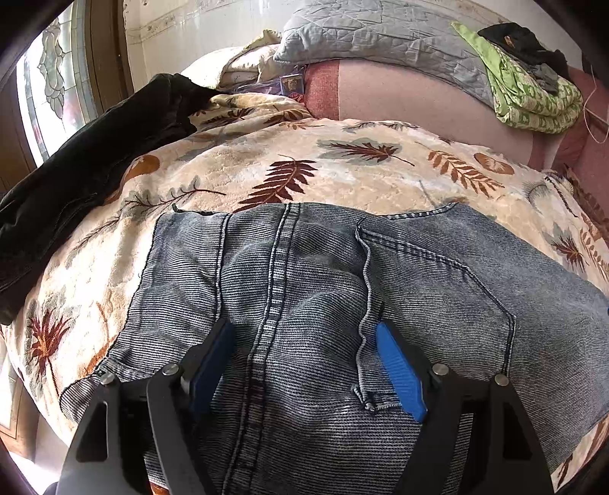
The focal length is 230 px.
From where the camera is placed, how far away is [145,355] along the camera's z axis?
91mm

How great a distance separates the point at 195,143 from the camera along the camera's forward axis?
0.337 metres

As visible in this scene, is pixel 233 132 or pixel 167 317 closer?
pixel 167 317

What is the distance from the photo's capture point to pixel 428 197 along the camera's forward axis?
24.3 centimetres

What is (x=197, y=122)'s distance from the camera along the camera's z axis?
1.579 ft

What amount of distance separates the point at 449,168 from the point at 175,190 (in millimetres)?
406

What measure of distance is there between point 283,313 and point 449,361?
0.304 feet

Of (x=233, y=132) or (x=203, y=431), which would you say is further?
(x=233, y=132)

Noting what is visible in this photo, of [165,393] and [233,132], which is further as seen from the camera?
[233,132]

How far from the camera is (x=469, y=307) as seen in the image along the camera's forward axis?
0.413 feet

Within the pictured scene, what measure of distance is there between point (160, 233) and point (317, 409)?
154 millimetres

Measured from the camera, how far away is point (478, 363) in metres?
0.099

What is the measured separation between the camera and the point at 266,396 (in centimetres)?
8.5

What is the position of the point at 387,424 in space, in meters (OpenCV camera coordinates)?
(0.034, 0.066, 0.073)

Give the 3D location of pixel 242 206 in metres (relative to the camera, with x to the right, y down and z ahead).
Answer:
(-0.063, -0.057, 0.229)

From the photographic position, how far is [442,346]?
0.106 m

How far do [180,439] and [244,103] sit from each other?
0.656m
